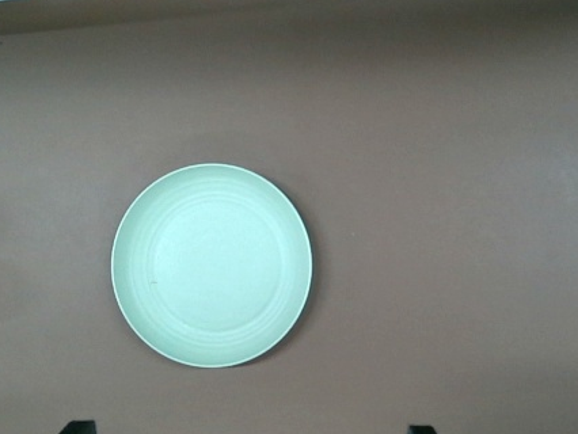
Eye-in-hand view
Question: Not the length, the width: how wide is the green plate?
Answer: 22.9 cm

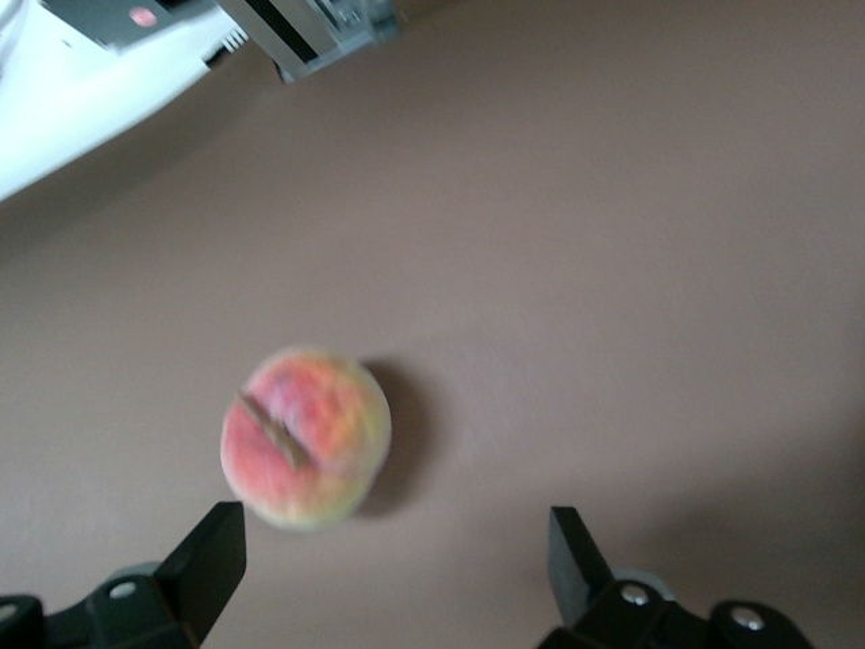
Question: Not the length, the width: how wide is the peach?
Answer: 7.3 cm

